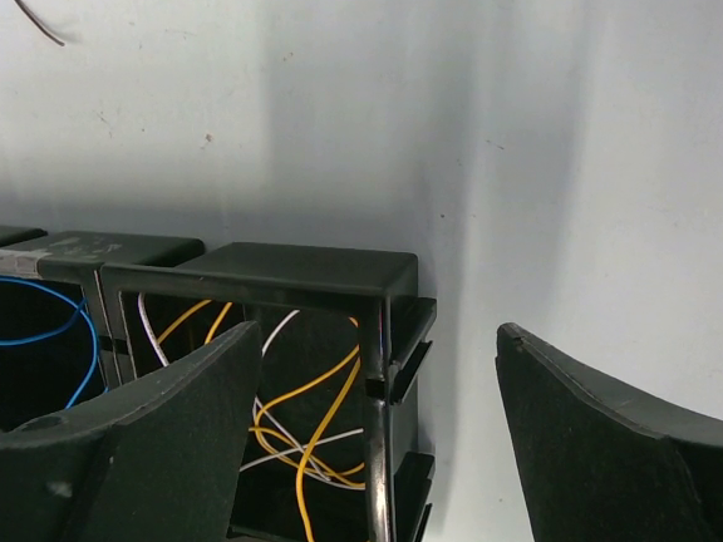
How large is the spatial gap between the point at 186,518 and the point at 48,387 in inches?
10.16

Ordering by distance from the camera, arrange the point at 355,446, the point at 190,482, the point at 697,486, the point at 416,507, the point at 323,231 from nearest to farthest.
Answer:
the point at 697,486 < the point at 190,482 < the point at 416,507 < the point at 323,231 < the point at 355,446

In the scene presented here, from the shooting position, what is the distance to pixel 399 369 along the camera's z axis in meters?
0.178

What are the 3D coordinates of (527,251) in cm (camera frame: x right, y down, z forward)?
(7.3, -0.9, 21.3)

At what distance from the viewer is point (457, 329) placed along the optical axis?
23.6 cm

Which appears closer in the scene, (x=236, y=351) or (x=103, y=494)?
(x=103, y=494)

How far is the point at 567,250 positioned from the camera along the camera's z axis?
20.7 cm

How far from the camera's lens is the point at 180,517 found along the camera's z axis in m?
0.090

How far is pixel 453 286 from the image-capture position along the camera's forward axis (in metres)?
0.230

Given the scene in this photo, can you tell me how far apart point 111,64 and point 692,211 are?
28.7 cm

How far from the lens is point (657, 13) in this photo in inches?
6.76

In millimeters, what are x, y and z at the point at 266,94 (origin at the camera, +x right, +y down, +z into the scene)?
(-45, -84, 237)

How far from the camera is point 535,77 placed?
0.631ft

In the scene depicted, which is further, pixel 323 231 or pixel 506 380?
pixel 323 231

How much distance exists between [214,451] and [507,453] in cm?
18.3

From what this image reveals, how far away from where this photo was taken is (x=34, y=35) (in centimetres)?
27.7
